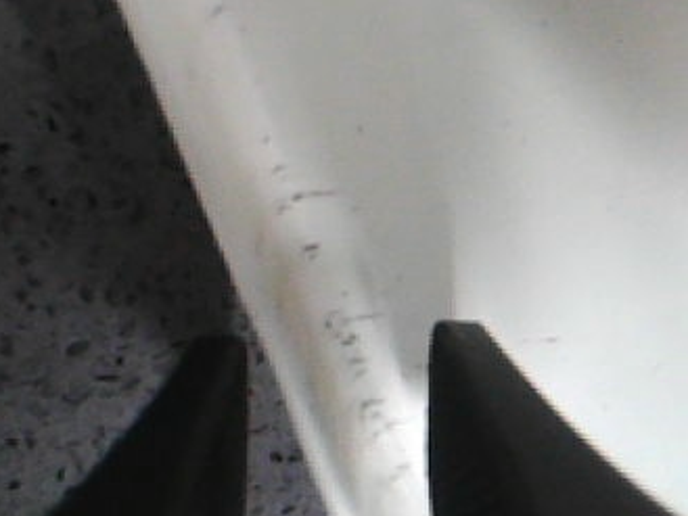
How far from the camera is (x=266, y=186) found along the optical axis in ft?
0.412

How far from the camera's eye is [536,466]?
0.089 metres

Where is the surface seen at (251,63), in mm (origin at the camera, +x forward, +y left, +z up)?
(121, 11, 23)

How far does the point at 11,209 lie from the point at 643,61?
0.258ft

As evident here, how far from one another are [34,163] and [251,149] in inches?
1.01

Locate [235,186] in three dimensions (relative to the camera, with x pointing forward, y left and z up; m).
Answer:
(0.125, 0.013, 0.009)

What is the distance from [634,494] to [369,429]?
0.177 feet

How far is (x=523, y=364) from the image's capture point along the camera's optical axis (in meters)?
0.137

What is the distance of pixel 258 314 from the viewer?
13.1 centimetres

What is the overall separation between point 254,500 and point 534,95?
0.063 metres

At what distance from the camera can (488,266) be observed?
0.133 metres

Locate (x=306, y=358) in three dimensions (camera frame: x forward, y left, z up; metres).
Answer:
(0.134, 0.005, -0.013)

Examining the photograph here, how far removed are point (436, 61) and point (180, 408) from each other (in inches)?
2.11

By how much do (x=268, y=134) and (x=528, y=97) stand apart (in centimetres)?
3.2

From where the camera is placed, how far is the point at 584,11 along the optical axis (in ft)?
0.405

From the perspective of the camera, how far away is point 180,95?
0.398ft

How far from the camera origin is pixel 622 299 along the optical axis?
13.7cm

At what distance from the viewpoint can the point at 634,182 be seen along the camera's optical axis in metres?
0.132
